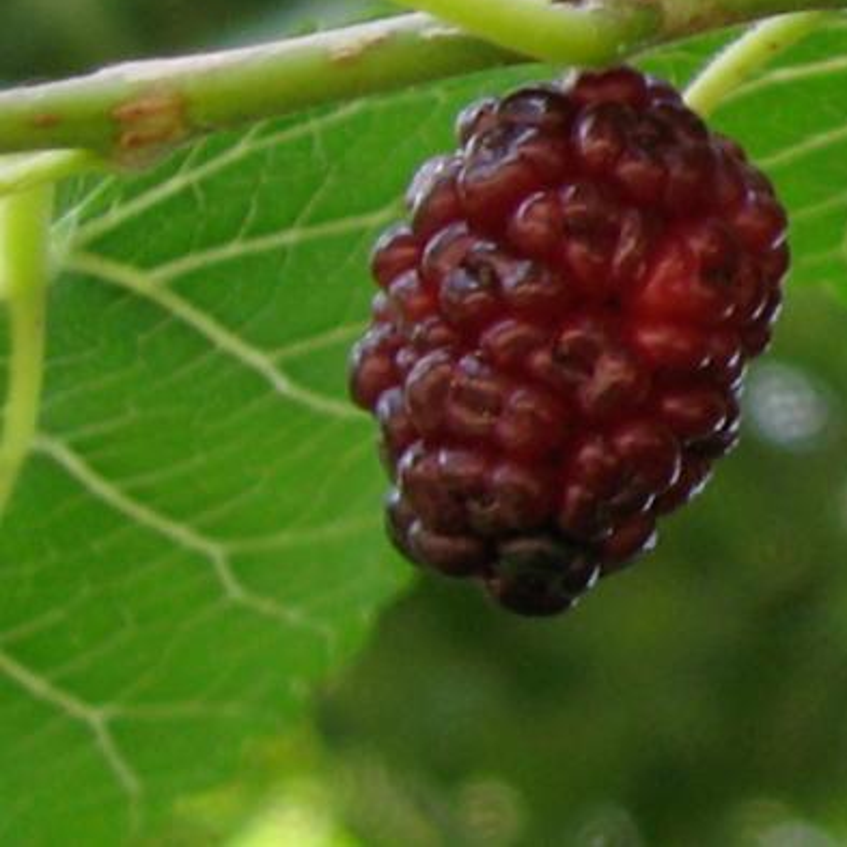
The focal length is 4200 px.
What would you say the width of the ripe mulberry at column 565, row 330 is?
1.5 centimetres

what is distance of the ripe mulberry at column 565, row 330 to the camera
15.9 centimetres

